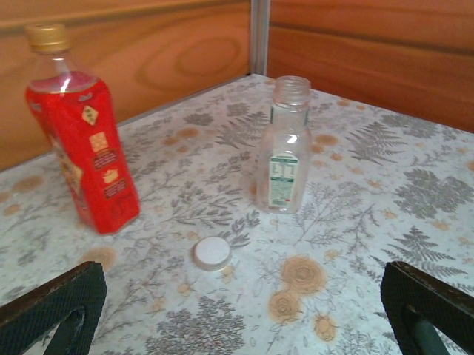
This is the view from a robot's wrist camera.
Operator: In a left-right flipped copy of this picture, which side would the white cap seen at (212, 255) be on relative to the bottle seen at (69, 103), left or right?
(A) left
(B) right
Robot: (A) left
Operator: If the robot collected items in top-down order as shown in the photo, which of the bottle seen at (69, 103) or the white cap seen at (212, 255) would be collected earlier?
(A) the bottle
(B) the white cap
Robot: (A) the bottle
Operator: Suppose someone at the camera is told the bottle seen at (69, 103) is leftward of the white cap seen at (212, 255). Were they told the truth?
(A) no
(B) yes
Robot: (B) yes
